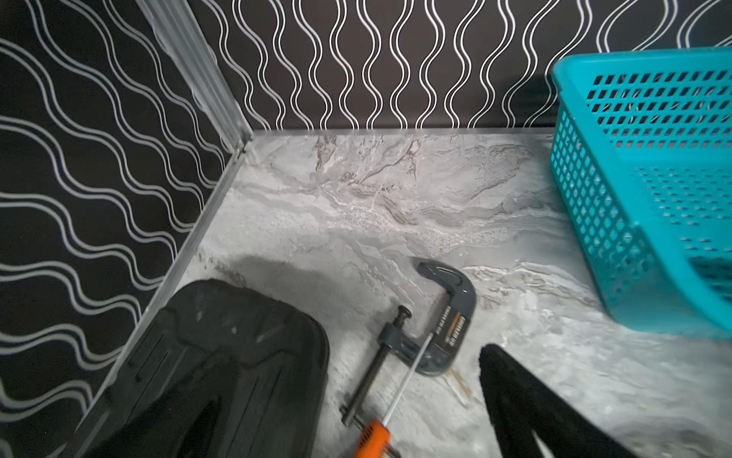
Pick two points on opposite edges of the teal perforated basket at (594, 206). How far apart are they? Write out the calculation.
True size ≈ 25.3 cm
Edges: (641, 52), (641, 330)
Size in the image = 330 - 52 = 278 px
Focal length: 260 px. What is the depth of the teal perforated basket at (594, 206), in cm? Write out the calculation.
Distance from the camera = focal length · true size / size in the image = 260 · 25.3 / 278 = 23.7 cm
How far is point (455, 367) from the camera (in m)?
0.216
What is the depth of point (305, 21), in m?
0.345
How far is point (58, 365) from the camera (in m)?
0.250
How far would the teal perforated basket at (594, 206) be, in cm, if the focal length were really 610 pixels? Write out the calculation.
Distance from the camera = focal length · true size / size in the image = 610 · 25.3 / 278 = 55.5 cm
